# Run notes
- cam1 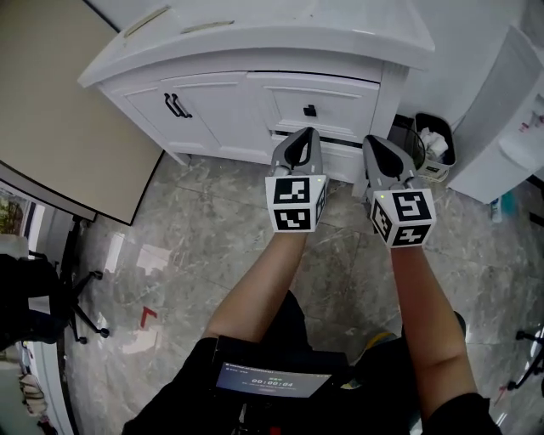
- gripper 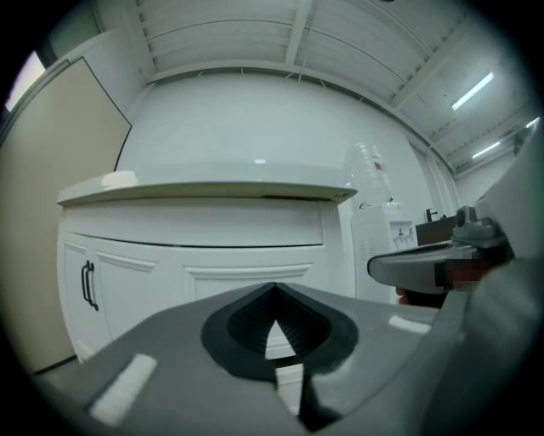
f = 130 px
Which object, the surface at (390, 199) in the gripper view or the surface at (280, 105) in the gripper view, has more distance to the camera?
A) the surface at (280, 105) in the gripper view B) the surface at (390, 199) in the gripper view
A
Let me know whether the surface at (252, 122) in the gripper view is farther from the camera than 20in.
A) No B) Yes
B
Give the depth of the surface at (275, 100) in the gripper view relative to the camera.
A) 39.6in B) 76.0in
A
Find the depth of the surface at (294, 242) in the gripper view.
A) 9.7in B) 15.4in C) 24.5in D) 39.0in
A
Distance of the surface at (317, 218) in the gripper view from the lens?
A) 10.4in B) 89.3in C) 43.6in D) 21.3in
A
